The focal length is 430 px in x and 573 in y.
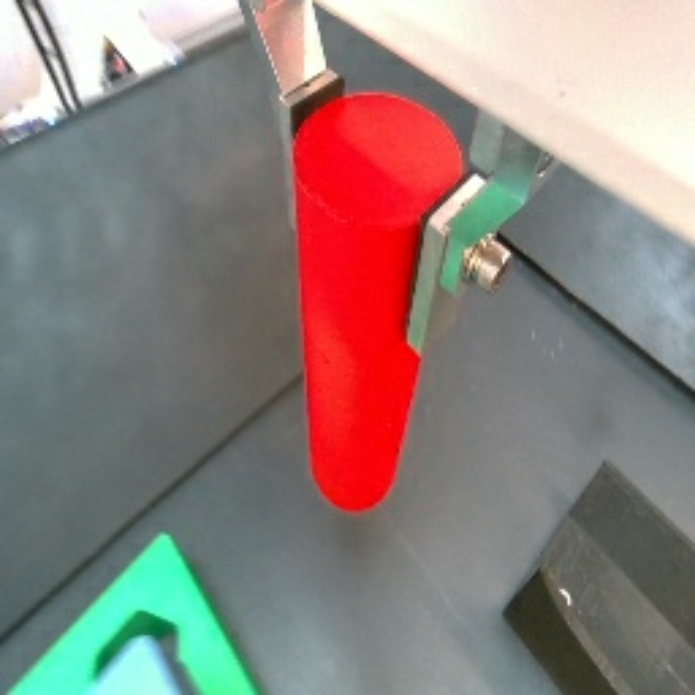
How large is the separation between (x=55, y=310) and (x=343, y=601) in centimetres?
25.1

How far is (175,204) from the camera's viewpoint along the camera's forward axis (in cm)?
32.4

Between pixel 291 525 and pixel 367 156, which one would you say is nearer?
pixel 367 156

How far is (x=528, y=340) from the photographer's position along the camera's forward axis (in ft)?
1.301

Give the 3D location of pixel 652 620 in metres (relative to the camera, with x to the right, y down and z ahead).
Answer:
(0.207, 0.134, 0.278)

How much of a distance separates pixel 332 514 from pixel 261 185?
0.208 meters

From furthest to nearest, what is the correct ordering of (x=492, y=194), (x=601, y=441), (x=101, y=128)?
(x=601, y=441) > (x=101, y=128) > (x=492, y=194)

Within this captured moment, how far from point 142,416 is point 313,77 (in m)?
0.252

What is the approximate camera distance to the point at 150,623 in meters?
0.261

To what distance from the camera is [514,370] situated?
1.253 feet

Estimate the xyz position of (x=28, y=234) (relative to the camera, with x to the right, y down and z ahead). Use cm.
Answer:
(-20.9, -5.9, 28.3)

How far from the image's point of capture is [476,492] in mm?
330

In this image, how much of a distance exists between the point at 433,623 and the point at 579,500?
5.00 inches

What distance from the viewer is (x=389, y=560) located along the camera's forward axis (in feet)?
1.014

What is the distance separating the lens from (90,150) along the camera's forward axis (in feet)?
0.977

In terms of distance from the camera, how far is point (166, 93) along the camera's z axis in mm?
319

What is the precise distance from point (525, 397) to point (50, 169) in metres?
0.389

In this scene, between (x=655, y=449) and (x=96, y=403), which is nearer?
(x=96, y=403)

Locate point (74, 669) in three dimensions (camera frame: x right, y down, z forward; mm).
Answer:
(-149, 135, 238)

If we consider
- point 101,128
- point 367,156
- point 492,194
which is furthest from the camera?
point 101,128

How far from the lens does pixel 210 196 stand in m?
0.335

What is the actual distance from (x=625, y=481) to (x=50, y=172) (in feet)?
1.402
